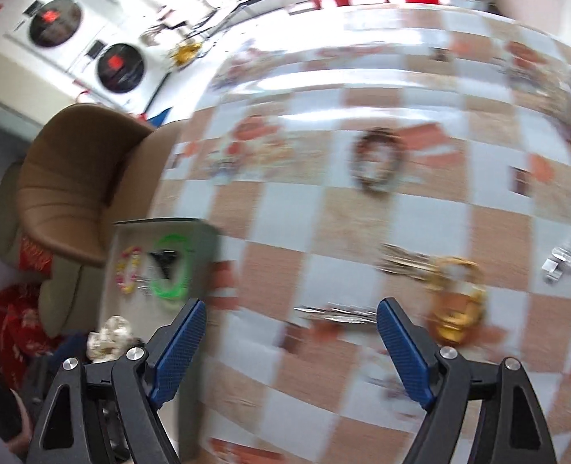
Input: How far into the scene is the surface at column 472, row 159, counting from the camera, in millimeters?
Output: approx. 170 millimeters
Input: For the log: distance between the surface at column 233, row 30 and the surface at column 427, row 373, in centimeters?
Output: approx. 239.5 centimeters
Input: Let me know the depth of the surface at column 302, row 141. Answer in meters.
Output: approx. 0.254 meters
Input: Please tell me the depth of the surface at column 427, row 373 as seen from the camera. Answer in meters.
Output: approx. 0.062 meters
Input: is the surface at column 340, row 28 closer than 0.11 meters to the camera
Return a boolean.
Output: false
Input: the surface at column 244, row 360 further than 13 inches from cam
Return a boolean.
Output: false
